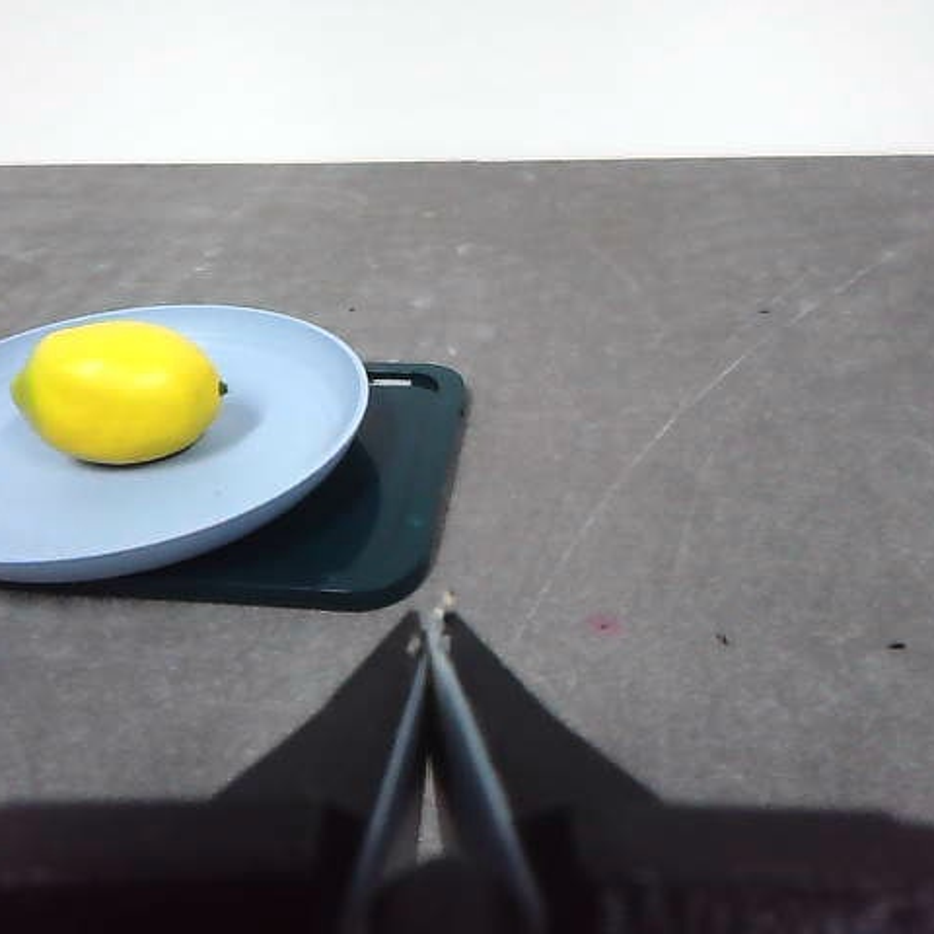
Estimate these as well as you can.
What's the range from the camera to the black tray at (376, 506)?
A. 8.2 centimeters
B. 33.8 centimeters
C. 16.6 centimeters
B
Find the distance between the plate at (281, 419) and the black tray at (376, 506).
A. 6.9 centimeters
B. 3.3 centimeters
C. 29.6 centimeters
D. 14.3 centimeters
A
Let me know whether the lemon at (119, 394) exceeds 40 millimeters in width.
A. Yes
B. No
A
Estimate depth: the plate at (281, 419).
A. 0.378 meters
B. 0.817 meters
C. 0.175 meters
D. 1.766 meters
A
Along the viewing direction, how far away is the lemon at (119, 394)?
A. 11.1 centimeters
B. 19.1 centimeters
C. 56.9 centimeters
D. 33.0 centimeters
D
